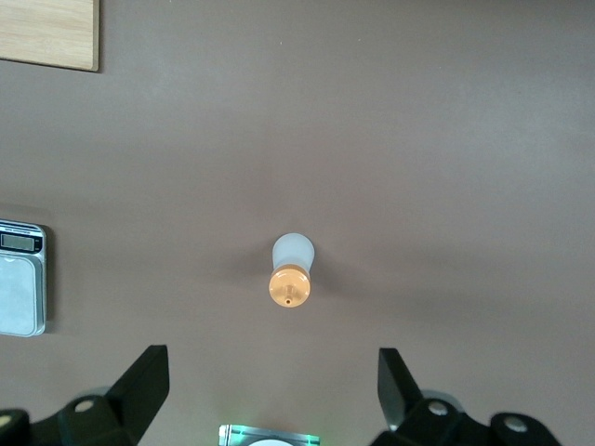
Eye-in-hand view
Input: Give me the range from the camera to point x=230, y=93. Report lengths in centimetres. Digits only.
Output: 56.2
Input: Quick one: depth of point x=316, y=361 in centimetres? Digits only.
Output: 66.2
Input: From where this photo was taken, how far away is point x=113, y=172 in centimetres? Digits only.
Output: 59.1
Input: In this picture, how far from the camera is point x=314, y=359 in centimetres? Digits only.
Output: 66.0
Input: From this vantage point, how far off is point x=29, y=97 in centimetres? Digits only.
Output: 56.6
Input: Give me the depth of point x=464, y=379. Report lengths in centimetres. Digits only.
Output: 66.5
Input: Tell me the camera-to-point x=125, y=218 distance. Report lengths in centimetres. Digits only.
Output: 60.8
